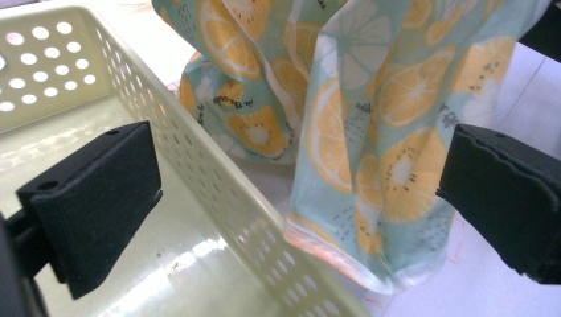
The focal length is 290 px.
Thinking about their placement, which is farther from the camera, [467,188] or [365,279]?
[365,279]

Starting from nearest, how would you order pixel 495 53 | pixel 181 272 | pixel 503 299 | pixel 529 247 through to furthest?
pixel 529 247
pixel 495 53
pixel 181 272
pixel 503 299

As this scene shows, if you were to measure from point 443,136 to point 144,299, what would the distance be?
193mm

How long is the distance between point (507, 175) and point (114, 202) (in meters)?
0.091

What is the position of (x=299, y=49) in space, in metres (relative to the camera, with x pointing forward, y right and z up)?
(0.162, 0.011, 0.062)

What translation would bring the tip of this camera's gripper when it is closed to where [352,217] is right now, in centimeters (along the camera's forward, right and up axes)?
(2.2, 2.8, -3.1)

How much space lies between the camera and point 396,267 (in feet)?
0.447

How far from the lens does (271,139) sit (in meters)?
0.192

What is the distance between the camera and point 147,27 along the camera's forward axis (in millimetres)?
336

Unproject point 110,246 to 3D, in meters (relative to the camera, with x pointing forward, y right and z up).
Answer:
(0.067, -0.040, -0.020)

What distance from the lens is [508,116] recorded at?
35.5cm

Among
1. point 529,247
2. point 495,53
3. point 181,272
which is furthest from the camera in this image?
point 181,272

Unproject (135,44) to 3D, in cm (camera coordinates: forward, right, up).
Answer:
(31.3, -15.9, 12.6)

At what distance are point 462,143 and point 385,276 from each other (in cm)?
8.2

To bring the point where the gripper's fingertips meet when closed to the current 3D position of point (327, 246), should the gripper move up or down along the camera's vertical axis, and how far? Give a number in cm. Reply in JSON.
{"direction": "down", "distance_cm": 4.1}

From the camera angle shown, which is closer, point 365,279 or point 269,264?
point 365,279

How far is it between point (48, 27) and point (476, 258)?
37.9cm

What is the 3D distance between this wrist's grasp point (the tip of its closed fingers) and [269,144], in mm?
88

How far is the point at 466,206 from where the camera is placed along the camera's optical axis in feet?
0.252

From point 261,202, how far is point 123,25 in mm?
308

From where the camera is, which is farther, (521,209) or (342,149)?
(342,149)

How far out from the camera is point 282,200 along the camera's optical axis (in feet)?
0.786

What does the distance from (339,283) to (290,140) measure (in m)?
0.101

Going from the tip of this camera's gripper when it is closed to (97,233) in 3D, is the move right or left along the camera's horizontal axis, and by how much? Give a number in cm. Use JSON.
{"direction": "left", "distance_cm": 4.5}

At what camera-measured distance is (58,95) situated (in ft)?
0.776

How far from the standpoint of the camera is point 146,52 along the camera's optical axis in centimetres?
30.9

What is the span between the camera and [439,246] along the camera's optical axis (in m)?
0.135
